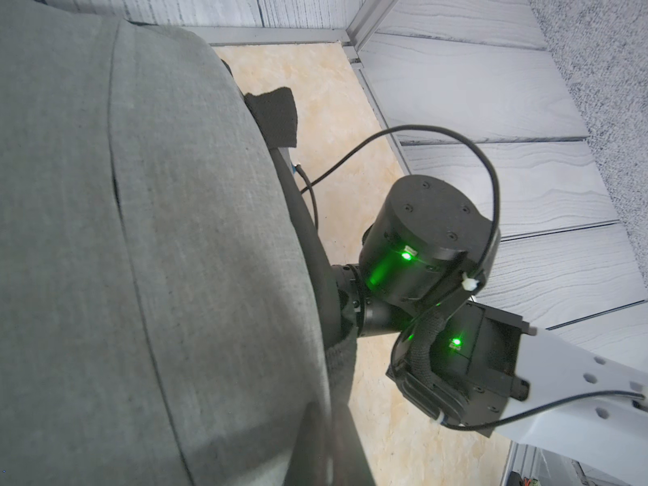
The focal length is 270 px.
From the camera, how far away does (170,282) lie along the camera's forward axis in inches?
3.30

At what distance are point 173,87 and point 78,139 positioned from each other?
0.044 metres

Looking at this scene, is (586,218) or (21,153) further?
(586,218)

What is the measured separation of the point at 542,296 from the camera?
0.515m

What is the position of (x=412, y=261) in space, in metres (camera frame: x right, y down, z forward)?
(0.043, 0.009, 0.135)

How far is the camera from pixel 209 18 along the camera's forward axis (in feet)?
1.033

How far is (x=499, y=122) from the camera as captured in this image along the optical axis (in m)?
0.445

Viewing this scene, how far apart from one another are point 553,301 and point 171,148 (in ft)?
2.104

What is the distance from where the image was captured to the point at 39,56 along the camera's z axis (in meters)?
0.103

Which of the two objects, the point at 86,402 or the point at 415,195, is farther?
the point at 415,195

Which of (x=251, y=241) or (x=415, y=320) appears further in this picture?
(x=415, y=320)

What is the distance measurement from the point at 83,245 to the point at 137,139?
1.70 inches

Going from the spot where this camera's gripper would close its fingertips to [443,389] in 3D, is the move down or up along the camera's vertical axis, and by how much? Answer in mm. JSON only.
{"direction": "down", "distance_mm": 29}

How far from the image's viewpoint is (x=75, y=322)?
0.072 metres

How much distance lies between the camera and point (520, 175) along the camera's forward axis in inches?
17.99

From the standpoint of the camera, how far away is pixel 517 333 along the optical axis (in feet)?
0.574

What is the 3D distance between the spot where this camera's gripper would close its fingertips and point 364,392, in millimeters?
253

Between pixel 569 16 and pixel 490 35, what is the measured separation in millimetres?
86

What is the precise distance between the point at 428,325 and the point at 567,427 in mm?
86

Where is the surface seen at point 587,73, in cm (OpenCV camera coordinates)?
(34.9, -21.1, 37.7)

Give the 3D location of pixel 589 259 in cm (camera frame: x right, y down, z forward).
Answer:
(43.1, 2.5, 45.4)

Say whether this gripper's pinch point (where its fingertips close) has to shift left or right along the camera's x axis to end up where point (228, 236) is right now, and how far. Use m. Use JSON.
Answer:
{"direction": "left", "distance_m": 0.031}

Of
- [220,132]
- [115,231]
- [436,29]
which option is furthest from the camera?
[436,29]

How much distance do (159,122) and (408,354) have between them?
16.9 centimetres

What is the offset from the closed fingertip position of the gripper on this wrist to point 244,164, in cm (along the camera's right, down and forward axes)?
(-3.0, -8.3, 1.8)

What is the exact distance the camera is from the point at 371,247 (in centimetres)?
15.2

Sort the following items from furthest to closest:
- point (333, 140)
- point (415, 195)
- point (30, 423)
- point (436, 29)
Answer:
point (436, 29) > point (333, 140) > point (415, 195) > point (30, 423)
